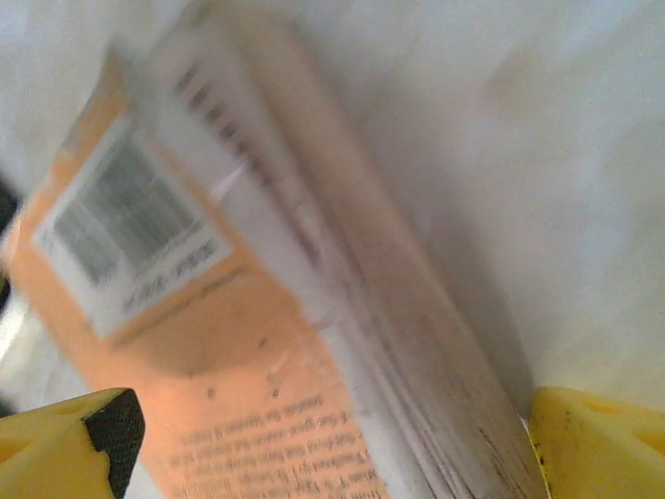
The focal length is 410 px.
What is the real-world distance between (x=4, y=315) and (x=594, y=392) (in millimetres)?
199

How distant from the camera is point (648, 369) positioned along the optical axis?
8.2 cm

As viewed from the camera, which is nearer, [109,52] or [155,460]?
[109,52]

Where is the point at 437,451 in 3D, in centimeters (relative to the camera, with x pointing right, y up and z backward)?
(2.2, -4.1, -8.5)

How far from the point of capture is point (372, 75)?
0.272 feet

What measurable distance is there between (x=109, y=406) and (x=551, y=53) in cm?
10.7

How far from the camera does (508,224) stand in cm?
8.3

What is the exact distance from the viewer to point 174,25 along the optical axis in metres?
0.09

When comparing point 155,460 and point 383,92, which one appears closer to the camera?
point 383,92

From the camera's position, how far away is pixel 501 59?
74 millimetres

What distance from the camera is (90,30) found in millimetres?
103

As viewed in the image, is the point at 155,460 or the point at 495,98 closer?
the point at 495,98

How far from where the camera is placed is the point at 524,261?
84 millimetres

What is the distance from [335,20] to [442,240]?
0.166 ft

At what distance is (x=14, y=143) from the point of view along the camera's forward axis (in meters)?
0.13

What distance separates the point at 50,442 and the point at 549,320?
96mm

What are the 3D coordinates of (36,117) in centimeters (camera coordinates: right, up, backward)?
(-8.7, 4.0, -11.9)
